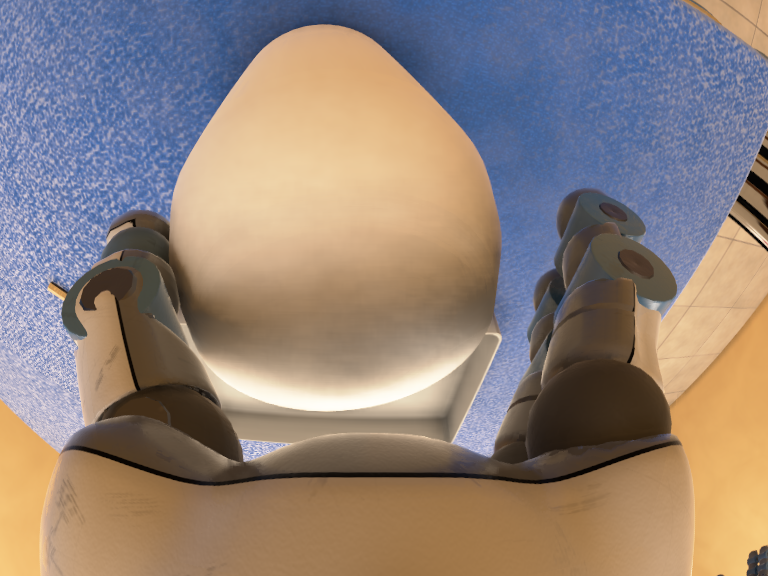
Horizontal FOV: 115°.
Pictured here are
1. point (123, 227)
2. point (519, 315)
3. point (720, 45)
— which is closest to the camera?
point (123, 227)

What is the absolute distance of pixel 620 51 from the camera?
0.660 ft

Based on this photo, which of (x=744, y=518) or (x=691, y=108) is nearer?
(x=691, y=108)

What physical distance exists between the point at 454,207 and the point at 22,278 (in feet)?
1.73

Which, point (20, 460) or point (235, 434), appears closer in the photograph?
point (235, 434)

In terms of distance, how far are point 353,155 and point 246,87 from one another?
6.0 cm

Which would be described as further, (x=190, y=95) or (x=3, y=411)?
(x=3, y=411)

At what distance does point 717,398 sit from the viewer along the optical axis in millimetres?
1775

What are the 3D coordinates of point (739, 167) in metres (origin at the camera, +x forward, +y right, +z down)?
(0.253, 0.359, -0.122)

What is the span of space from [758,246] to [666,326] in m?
0.66

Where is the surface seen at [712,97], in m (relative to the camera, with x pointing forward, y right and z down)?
(0.212, 0.282, -0.163)

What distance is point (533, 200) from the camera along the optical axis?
291 millimetres

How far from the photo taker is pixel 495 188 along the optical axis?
0.931ft

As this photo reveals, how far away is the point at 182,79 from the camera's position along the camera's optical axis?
0.699 feet

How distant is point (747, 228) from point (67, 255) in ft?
3.03

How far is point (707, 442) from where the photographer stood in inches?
70.20

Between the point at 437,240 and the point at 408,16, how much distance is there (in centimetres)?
19.9

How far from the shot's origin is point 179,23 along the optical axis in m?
0.18

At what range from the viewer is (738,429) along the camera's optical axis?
5.050ft

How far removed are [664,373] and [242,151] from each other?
2593mm

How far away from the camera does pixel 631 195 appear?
28.4 centimetres

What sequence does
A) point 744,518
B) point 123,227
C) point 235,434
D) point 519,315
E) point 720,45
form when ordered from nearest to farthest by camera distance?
point 235,434, point 123,227, point 720,45, point 519,315, point 744,518

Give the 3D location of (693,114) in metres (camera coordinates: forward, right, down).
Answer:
(0.226, 0.263, -0.148)
